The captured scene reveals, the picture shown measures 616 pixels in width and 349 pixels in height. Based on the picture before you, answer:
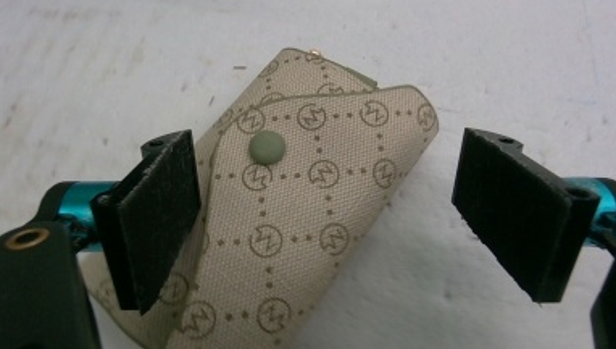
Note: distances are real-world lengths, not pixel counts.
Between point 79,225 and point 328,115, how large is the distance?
66 millimetres

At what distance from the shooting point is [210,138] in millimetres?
113

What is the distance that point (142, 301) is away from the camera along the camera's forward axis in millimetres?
71

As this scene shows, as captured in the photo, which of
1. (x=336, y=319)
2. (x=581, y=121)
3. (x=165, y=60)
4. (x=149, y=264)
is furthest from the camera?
(x=165, y=60)

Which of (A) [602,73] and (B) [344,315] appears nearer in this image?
(B) [344,315]

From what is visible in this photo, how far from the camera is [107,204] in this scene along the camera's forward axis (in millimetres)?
63

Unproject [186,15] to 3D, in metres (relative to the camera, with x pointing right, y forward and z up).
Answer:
(-0.058, 0.164, 0.076)

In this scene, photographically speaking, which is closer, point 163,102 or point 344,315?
point 344,315

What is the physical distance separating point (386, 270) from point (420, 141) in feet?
0.137

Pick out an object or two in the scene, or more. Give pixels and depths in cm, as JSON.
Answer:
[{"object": "pouch", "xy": [312, 218], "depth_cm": 9.3}]

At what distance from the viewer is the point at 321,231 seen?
3.66 inches

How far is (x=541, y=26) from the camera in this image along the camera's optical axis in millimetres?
152

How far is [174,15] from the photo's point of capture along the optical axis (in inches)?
6.47

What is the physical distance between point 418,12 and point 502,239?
11.6cm

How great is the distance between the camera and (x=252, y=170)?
0.316 ft

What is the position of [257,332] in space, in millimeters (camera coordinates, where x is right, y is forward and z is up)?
(-13, 87, -39)

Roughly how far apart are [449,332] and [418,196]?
0.043 meters

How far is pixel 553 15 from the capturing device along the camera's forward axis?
15.5 centimetres
